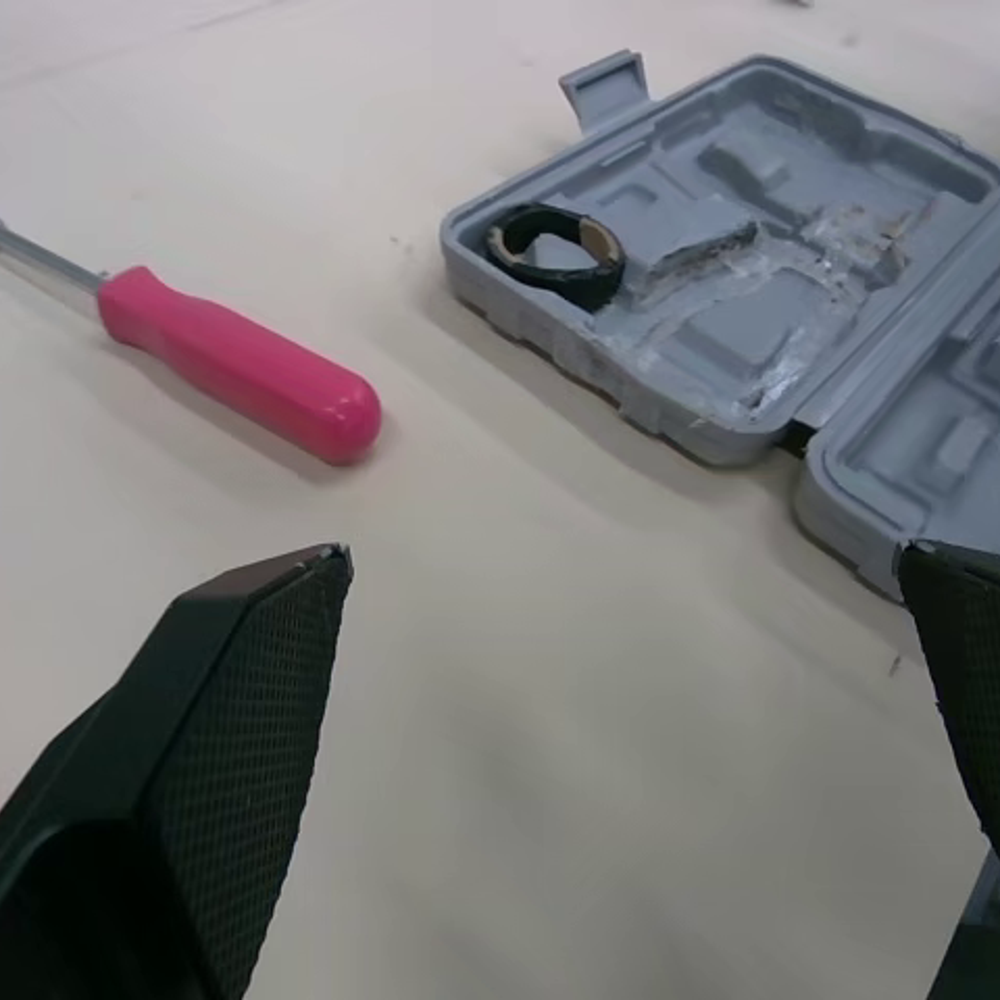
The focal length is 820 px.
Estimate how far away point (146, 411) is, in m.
0.220
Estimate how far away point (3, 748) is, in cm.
16.3
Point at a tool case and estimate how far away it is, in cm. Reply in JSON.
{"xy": [840, 296], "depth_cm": 27.2}
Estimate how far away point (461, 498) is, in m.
0.214
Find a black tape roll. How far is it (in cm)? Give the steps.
Pixel: (590, 286)
Edge pixels: (493, 223), (621, 278)
Apparent size = sqrt((621 - 493)^2 + (278 - 223)^2) = 139 px
True size: about 4.5 cm
Depth = focal length * true size / apparent size = 820 * 4.5 / 139 = 26.5 cm
